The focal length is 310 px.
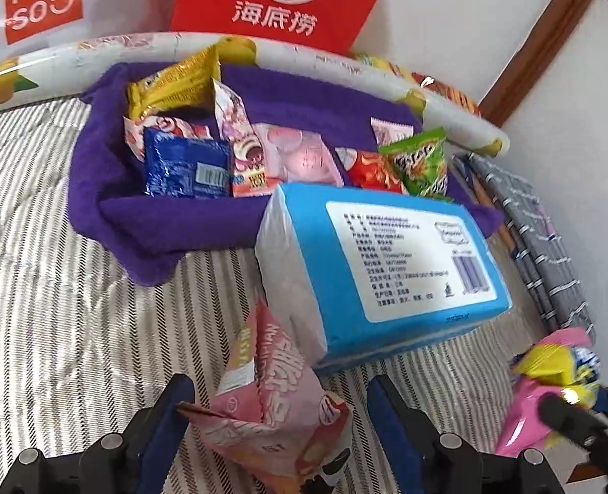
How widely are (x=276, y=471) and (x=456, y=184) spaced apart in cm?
31.7

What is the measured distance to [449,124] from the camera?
434mm

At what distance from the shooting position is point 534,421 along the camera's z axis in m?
0.117

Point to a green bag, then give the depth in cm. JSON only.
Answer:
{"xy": [419, 161], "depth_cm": 27.0}

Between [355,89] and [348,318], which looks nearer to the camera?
[348,318]

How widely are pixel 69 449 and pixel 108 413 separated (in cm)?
2.9

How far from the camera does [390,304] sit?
13.1 cm

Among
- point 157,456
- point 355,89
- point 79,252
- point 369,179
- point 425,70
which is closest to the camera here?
point 157,456

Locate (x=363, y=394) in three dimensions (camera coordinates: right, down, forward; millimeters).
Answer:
(36, 85, 164)

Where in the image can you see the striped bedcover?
[9,302]

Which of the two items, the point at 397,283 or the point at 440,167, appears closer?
the point at 397,283

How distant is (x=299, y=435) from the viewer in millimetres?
87

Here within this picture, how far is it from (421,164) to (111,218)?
0.827 ft

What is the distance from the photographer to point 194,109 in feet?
0.795

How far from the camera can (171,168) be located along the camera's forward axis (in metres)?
0.164

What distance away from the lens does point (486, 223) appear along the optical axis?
0.270 metres

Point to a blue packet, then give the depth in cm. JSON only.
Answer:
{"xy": [185, 164], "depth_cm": 17.0}

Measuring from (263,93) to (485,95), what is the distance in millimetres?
620

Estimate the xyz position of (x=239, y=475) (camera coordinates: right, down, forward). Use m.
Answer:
(-0.029, 0.105, 0.114)

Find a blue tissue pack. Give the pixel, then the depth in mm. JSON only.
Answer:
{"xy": [381, 262], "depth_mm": 143}

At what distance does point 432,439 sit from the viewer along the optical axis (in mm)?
68

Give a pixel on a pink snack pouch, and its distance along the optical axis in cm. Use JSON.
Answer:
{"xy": [280, 418], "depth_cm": 8.5}

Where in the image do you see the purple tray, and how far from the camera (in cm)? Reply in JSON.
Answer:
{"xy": [125, 231], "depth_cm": 13.4}
